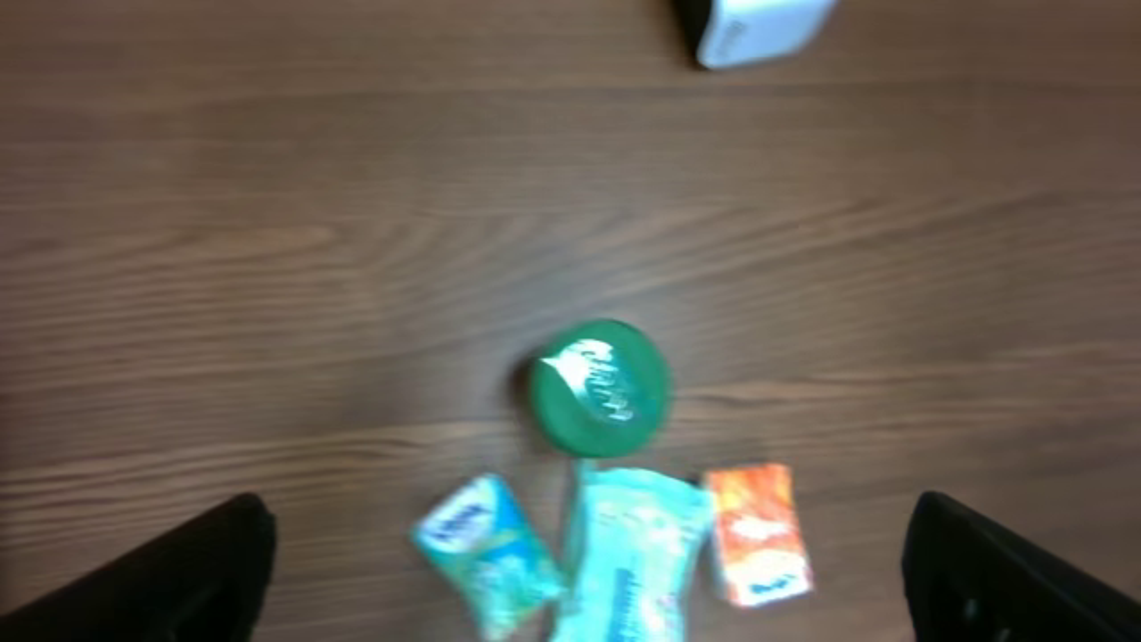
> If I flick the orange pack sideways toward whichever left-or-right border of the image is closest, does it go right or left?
right
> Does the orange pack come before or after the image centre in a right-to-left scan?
before
